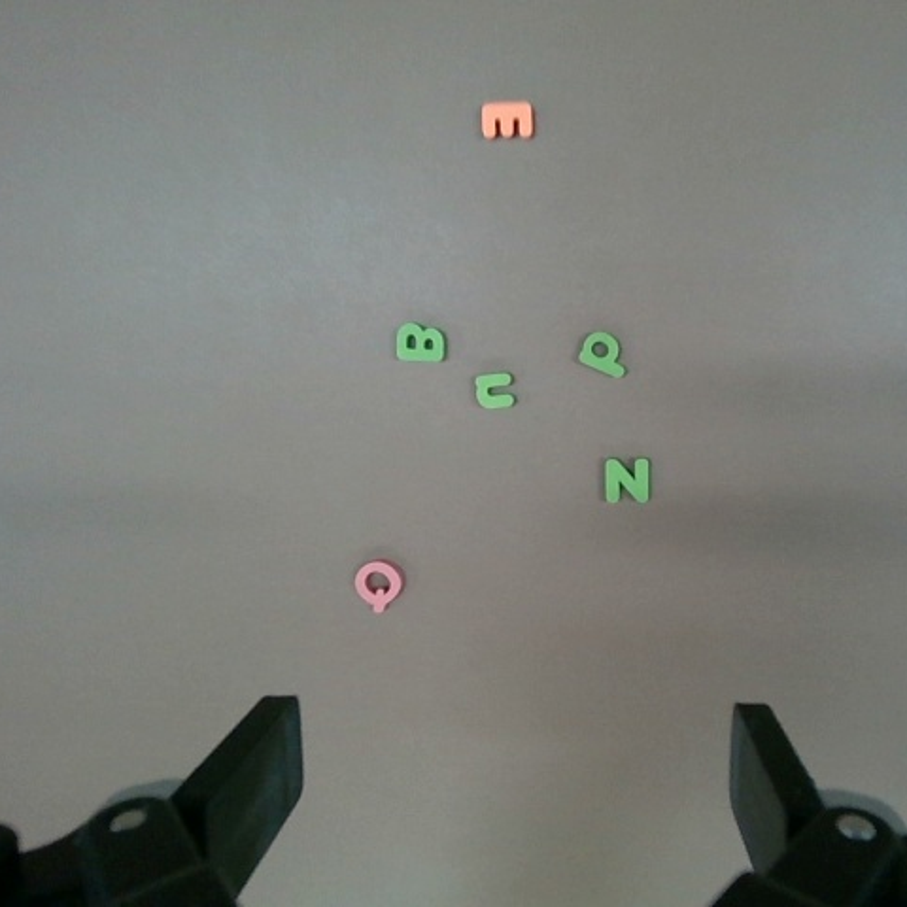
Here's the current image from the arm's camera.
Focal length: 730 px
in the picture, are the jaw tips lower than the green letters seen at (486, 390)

Yes.

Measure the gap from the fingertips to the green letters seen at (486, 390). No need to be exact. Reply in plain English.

About 36cm.

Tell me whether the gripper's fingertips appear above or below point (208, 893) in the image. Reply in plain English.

In the image, the gripper's fingertips are above point (208, 893).

